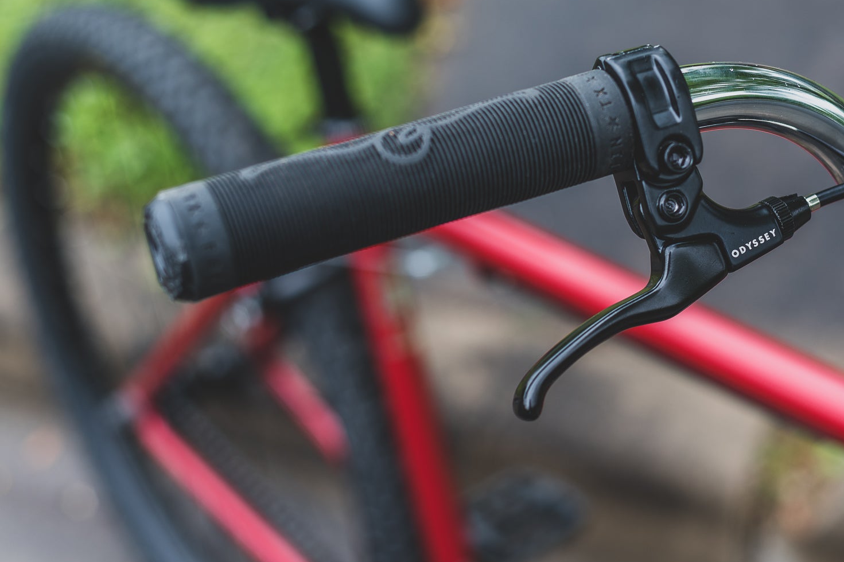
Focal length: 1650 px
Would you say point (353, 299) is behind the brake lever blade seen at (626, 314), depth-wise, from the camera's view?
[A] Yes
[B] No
A
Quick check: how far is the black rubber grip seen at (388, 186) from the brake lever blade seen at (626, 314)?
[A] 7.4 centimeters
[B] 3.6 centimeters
A
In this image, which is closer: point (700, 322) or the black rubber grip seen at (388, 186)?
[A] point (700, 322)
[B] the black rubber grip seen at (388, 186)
B
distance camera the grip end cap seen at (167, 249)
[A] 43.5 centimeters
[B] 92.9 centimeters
A
